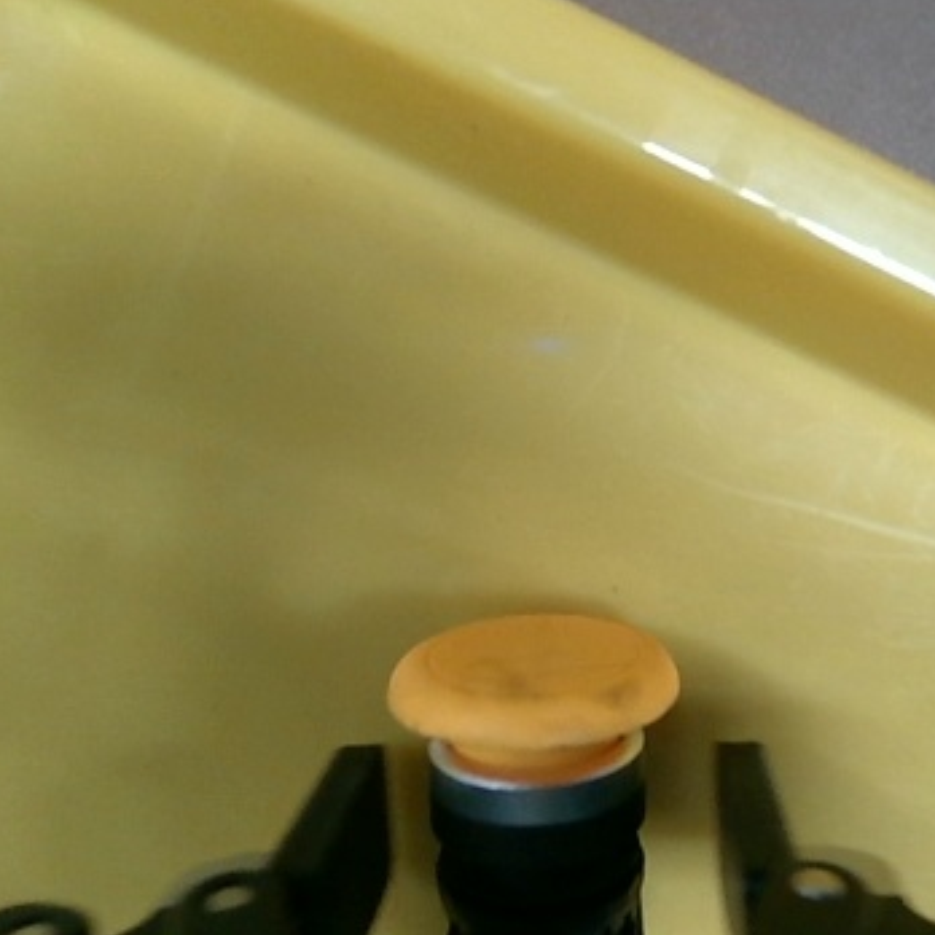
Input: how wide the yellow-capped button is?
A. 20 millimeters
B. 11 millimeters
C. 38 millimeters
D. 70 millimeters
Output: C
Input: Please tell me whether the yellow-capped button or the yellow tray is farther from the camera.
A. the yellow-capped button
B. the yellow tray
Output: B
